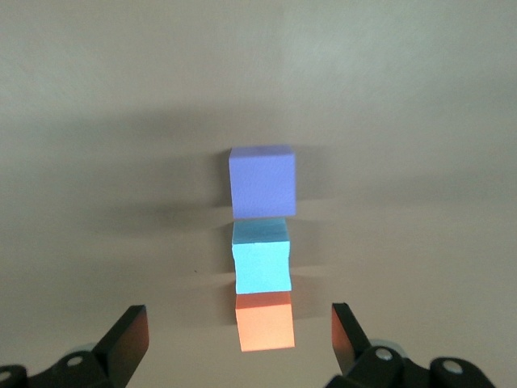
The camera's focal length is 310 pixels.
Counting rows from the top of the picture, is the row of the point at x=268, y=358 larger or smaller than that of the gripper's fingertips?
Larger.

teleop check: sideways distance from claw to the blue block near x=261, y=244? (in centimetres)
Right by 1.3 cm.

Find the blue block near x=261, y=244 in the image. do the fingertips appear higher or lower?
Lower.

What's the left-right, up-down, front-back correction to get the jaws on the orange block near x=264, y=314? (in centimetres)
Right by 1.7 cm, down by 9.2 cm, forward by 17.0 cm.

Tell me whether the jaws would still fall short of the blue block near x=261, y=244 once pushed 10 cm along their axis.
Yes.

